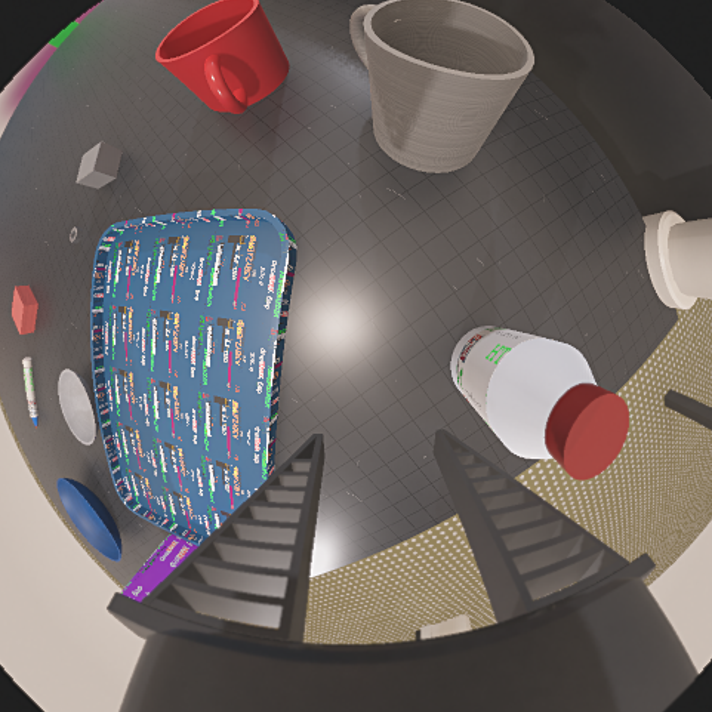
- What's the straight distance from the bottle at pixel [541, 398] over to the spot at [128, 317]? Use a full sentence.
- Between the bottle at pixel [541, 398] and the spot at [128, 317], the distance is 11.2in.
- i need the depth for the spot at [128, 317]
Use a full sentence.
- The spot at [128, 317] has a depth from the camera of 7.4in.
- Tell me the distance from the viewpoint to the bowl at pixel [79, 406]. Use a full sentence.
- In camera coordinates, the bowl at pixel [79, 406] has a depth of 8.4in.
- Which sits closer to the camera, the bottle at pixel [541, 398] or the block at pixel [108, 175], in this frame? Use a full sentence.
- Between the bottle at pixel [541, 398] and the block at pixel [108, 175], the one that comes first in depth is the bottle.
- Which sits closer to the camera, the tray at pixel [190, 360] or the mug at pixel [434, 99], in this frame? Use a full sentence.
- Between the mug at pixel [434, 99] and the tray at pixel [190, 360], the nearer to the camera turns out to be the mug.
